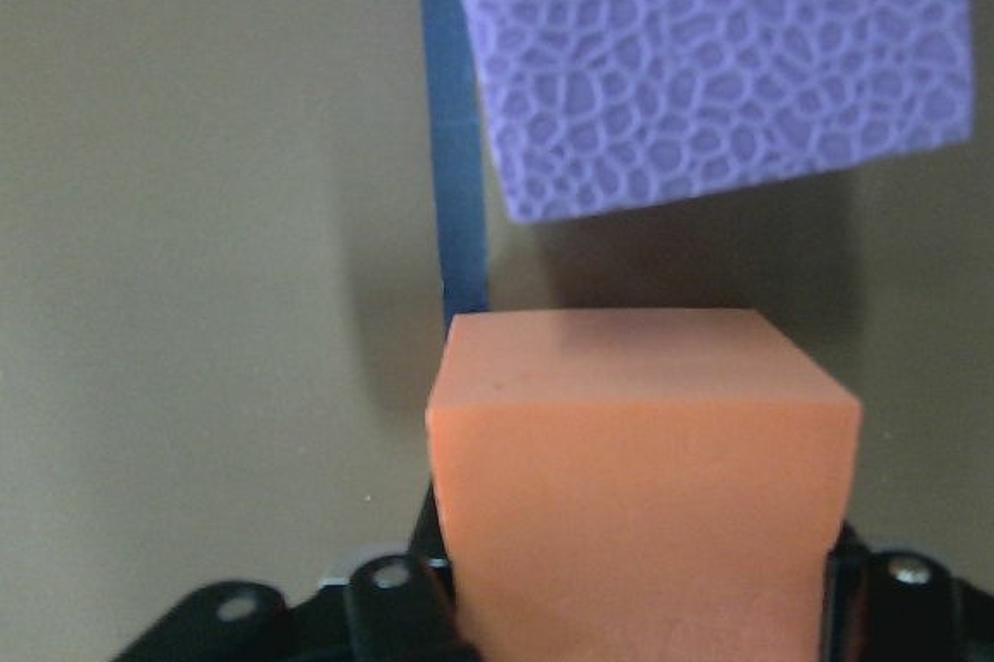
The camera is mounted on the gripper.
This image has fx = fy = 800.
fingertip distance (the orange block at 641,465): 5 centimeters
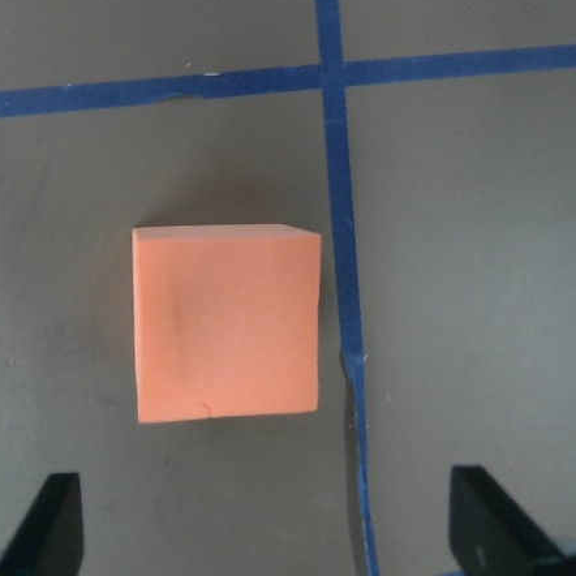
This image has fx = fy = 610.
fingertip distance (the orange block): 6 centimeters
